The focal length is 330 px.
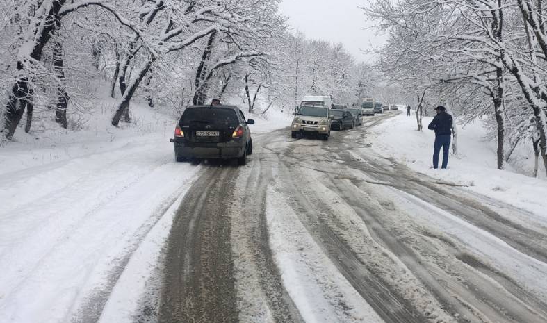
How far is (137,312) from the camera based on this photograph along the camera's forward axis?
8.49ft

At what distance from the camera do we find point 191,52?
2205cm

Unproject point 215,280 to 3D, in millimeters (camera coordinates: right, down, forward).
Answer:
(-542, 1100, 3097)

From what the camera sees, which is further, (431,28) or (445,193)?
(431,28)

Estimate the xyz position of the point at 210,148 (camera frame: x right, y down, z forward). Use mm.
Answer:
(-1636, -323, 8635)

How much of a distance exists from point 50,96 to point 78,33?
3.39 m

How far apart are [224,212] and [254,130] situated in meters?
17.8

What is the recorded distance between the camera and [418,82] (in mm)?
14181

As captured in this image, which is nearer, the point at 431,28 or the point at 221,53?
the point at 431,28

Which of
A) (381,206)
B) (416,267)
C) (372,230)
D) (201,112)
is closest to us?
(416,267)

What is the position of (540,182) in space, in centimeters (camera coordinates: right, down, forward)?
(623, 49, 785)

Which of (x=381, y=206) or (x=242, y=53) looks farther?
(x=242, y=53)

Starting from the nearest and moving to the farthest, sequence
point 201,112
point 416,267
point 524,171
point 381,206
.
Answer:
point 416,267 → point 381,206 → point 201,112 → point 524,171

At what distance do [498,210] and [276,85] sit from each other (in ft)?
88.2

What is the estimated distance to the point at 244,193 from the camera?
6.27 meters

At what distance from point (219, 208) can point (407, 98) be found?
2397cm

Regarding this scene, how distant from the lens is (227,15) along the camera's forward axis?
14.8 meters

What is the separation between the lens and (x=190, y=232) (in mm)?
4249

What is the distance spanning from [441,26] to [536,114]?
524cm

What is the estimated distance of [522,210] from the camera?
5944mm

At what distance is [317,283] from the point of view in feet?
10.1

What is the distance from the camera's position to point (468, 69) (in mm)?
12075

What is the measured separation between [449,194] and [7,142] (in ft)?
40.4
